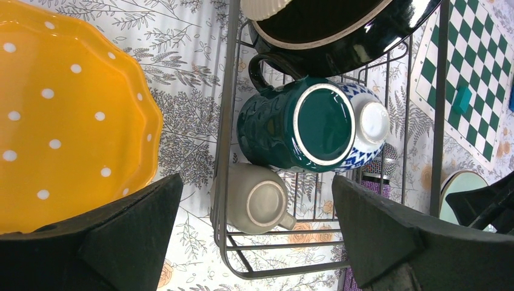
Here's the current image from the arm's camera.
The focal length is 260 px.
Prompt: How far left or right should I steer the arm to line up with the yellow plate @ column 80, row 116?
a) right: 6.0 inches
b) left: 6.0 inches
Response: b)

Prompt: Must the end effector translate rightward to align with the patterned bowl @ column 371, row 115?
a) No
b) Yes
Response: b)

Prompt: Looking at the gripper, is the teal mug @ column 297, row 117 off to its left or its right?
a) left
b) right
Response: b)

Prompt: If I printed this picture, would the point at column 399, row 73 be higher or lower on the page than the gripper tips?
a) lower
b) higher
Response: b)

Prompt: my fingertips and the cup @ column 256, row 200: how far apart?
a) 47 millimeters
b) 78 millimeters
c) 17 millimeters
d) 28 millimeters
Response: b)

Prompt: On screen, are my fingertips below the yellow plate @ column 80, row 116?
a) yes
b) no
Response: a)

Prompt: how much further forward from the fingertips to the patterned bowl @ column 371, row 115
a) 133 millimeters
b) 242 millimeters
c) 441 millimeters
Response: a)

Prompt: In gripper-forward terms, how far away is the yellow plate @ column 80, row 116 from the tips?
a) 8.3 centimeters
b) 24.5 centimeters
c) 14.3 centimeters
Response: a)

